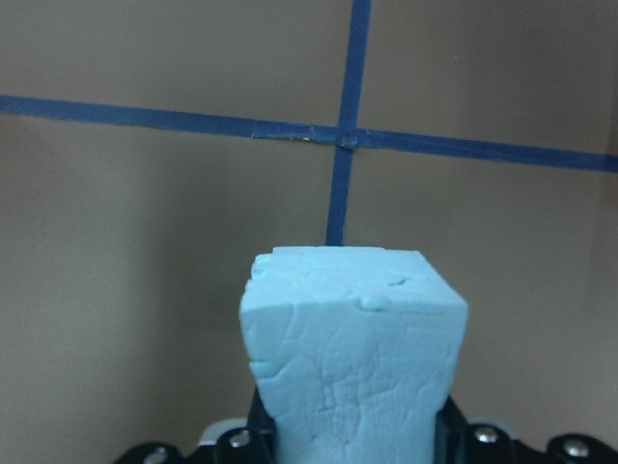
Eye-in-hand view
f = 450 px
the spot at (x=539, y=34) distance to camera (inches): 9.6
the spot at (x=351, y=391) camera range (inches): 5.3
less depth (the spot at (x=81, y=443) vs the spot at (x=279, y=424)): spot at (x=279, y=424)
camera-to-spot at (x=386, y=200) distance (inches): 9.8
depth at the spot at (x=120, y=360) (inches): 9.7
